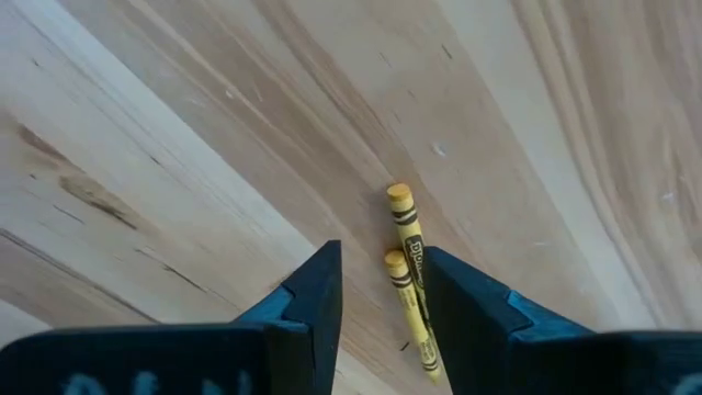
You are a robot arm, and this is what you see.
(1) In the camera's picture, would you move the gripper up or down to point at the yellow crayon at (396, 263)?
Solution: Down.
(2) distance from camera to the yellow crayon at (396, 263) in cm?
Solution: 14.8 cm.
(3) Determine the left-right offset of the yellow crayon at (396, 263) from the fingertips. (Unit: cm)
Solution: Right: 0.6 cm.
